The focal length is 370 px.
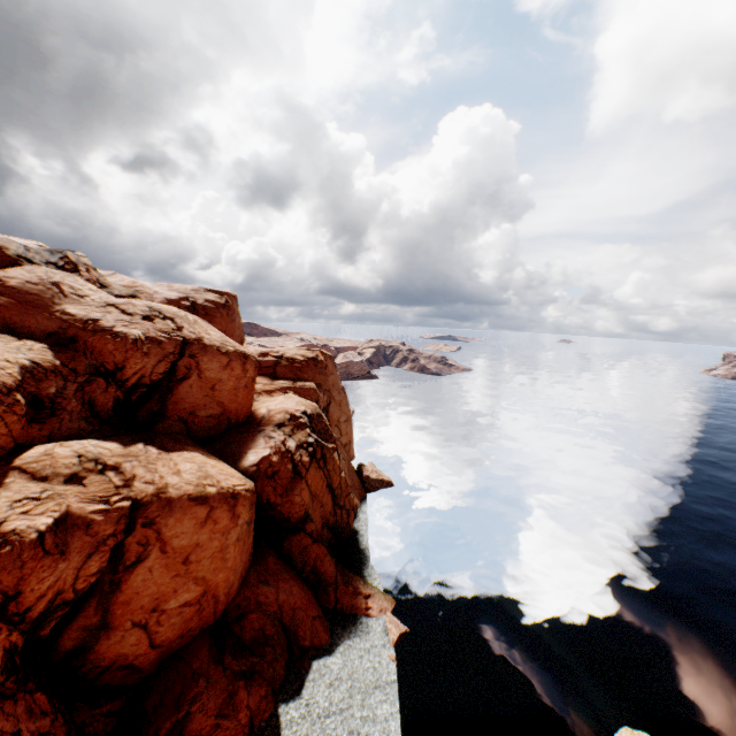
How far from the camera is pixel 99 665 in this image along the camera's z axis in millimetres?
21156

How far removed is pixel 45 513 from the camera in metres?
18.8

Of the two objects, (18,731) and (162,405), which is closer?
(18,731)

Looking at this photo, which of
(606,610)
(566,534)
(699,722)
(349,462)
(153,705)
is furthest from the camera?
(349,462)

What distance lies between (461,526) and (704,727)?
24743mm

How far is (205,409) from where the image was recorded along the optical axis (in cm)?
3516

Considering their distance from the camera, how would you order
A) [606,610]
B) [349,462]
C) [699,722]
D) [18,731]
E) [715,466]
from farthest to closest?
1. [715,466]
2. [349,462]
3. [606,610]
4. [699,722]
5. [18,731]

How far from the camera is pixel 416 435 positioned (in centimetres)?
7931

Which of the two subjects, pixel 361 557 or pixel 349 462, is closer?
pixel 361 557

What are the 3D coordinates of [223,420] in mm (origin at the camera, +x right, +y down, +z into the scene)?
(-14339, 5199, 36562)

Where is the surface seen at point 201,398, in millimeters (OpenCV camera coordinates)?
(-15734, 2885, 34844)

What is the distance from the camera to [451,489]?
184ft

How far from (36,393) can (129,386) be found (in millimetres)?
6286

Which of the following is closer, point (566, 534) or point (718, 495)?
point (566, 534)

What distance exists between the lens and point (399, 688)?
26.5 m

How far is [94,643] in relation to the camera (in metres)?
20.9

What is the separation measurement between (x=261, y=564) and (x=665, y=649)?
34.0 m

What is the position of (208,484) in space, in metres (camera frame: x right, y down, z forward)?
(-11.12, 8.15, 25.69)

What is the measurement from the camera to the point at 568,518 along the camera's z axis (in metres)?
49.5

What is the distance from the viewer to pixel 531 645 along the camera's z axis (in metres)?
30.3

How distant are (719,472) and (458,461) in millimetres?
46941

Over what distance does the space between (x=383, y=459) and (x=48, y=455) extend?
50.7 metres

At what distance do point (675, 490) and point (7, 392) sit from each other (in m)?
81.1
